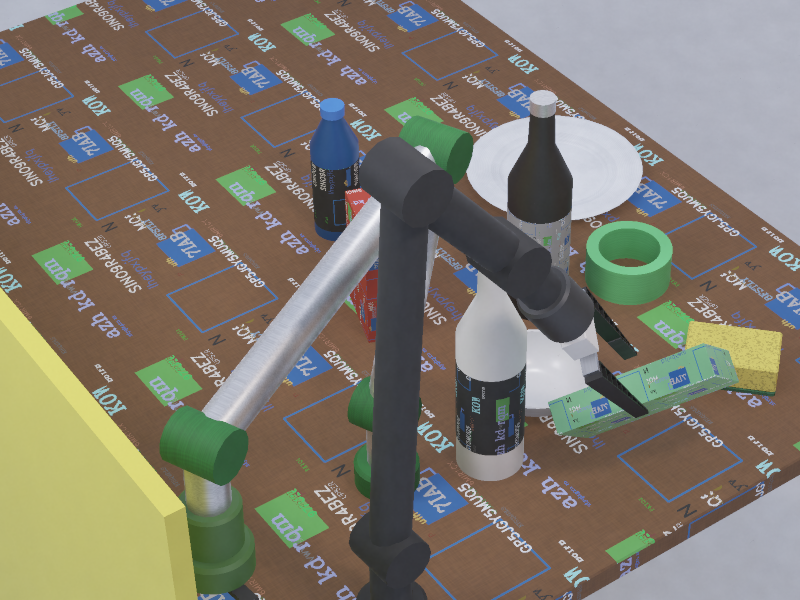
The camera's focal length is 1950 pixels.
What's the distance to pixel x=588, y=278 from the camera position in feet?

8 ft.

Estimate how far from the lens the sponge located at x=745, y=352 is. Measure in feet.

7 ft.

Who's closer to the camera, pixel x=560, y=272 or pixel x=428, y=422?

Pixel x=560, y=272.

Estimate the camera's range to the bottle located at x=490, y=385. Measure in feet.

7 ft.

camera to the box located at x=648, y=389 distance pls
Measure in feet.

7 ft.

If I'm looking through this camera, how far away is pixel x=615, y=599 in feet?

10 ft.

